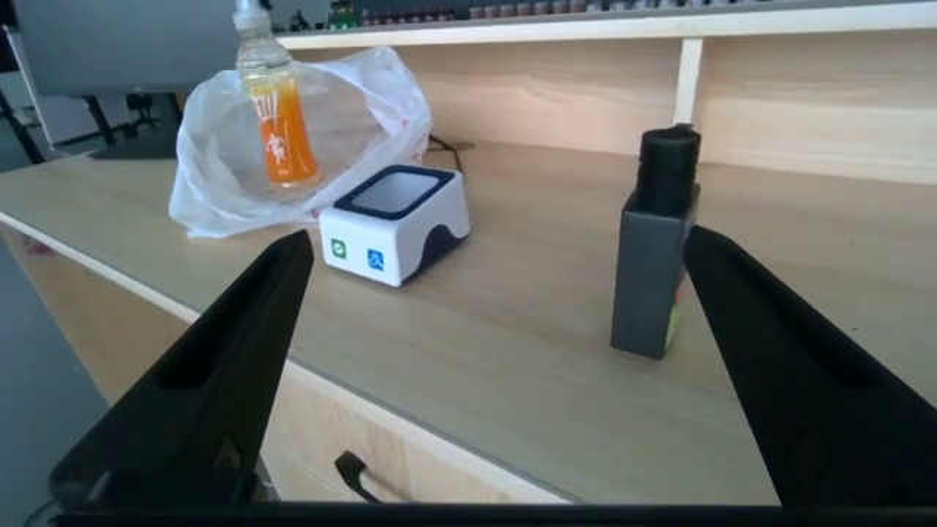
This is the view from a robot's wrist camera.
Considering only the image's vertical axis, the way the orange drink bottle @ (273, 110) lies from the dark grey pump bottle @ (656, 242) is up.
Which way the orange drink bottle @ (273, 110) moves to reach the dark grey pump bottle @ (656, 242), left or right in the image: right.
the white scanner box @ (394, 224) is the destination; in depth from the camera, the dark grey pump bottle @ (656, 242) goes farther
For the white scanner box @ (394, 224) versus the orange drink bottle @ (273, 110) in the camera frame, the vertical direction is down.
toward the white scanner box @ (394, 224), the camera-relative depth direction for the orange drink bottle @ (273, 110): closer
